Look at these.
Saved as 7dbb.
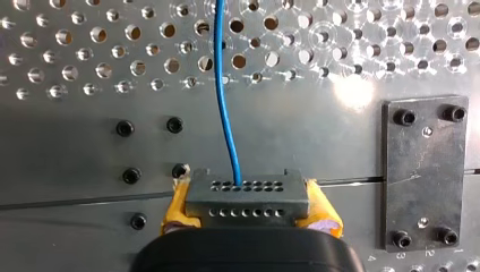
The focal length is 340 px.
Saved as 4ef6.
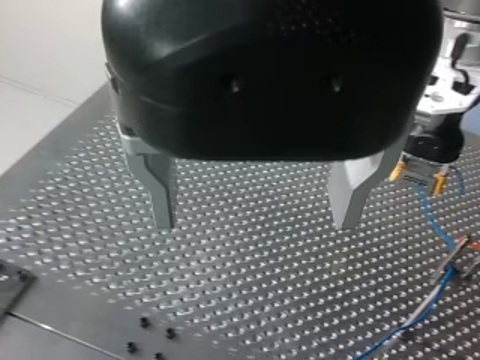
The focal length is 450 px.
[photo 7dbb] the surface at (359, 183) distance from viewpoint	22.2 cm
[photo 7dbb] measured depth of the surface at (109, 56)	20.0 cm
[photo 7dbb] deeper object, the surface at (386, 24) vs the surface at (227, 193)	the surface at (386, 24)
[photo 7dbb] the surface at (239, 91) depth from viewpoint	20.7 cm
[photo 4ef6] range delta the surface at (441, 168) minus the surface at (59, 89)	-126.1 cm
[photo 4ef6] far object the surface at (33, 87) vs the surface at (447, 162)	the surface at (33, 87)
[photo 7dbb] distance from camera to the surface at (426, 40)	20.4 cm
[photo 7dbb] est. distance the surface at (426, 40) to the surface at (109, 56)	18.8 cm
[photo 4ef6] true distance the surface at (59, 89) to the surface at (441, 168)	163.8 cm
